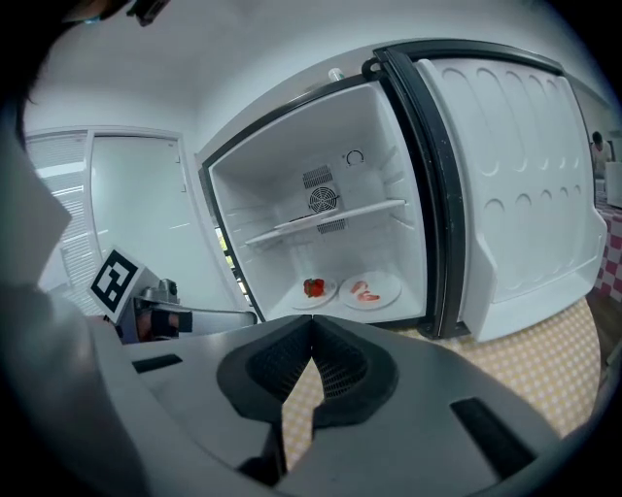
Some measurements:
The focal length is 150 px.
sensor-to-spot at pixel (280, 165) distance: 37.4 cm
the spot at pixel (338, 285) distance to camera: 41.0 cm
viewer distance to the spot at pixel (431, 312): 20.7 cm
